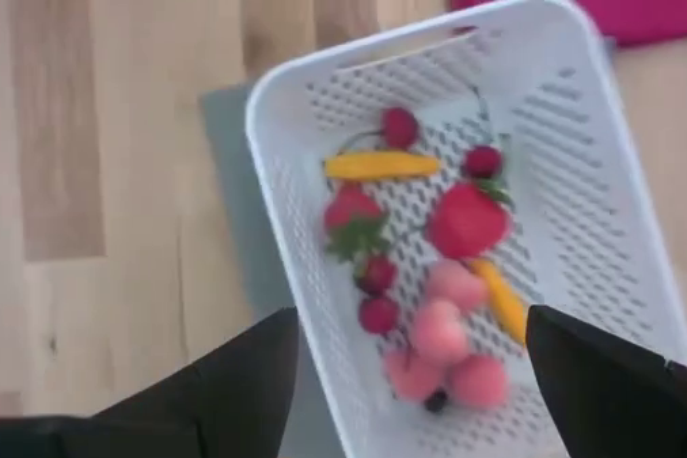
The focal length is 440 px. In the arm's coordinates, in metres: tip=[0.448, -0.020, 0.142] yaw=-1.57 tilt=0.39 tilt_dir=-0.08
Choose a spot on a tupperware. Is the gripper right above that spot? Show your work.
Tupperware: at (588, 216)
Where the gripper would land: (383, 288)
Error right in the picture ≈ 0.099 m
Error up in the picture ≈ 0.037 m
Picture right, in the arm's axes = (cos(yaw), sin(yaw)) = (cos(-1.57), sin(-1.57)) = (0.001, -1.000)
Picture up, in the arm's axes = (-sin(yaw), cos(yaw)) = (1.000, 0.001)
Move = error right · picture right + error up · picture up = 0.099 · (0.001, -1.000) + 0.037 · (1.000, 0.001) = (0.037, -0.099) m
Target = tip + move = (0.448, -0.020) + (0.037, -0.099) = (0.485, -0.119) m
Length of the move = √(0.037² + (-0.099)²) = 0.106 m
Lined up (within 0.02 m)? 0.106 ≥ 0.02, so no
